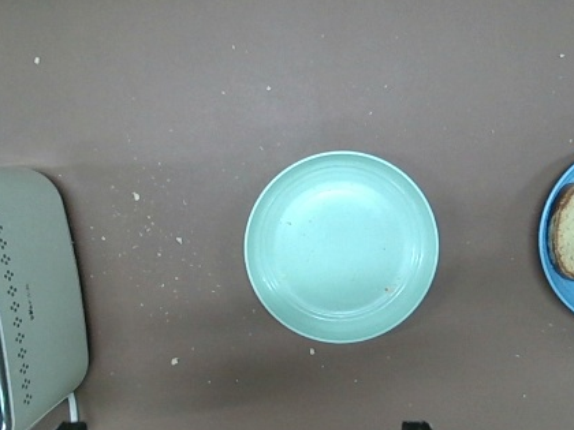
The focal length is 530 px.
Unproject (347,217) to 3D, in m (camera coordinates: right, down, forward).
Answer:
(0.064, 0.003, 0.560)

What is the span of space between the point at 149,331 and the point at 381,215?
282 mm

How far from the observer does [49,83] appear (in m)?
0.56

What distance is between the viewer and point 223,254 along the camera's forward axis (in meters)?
0.57

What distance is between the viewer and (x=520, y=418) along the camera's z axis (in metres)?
0.57

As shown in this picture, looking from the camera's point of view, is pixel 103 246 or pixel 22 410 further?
pixel 103 246

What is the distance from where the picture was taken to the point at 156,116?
56.5 cm

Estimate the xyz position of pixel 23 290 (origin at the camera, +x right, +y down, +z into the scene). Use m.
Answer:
(-0.225, 0.064, 0.445)

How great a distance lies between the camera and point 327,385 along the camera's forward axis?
1.893ft

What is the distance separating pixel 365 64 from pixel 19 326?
413mm

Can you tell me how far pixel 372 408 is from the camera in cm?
57.7

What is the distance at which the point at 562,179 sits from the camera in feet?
1.77

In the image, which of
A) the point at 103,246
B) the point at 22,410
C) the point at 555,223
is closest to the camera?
the point at 22,410

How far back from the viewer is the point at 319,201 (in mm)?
560

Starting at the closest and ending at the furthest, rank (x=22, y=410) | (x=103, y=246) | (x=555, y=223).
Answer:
(x=22, y=410) < (x=555, y=223) < (x=103, y=246)

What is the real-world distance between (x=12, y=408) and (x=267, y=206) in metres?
0.29

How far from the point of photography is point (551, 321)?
568 mm

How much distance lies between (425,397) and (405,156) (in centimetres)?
26.5

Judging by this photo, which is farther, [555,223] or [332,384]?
[332,384]

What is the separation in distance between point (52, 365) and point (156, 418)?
0.504ft

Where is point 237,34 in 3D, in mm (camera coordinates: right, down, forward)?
(-52, -188, 559)

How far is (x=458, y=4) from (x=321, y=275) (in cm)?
31.4

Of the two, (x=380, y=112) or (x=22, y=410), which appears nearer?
(x=22, y=410)
